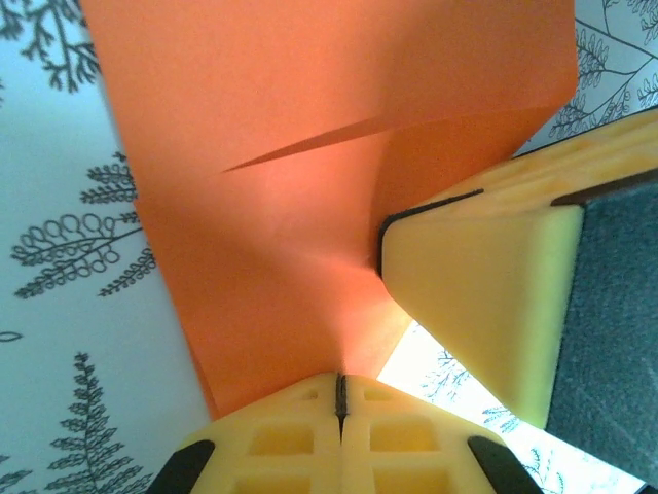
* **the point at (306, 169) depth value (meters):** 0.07
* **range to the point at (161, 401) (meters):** 0.07
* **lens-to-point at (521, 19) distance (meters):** 0.09
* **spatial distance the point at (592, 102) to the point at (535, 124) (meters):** 0.03
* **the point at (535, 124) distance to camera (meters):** 0.10
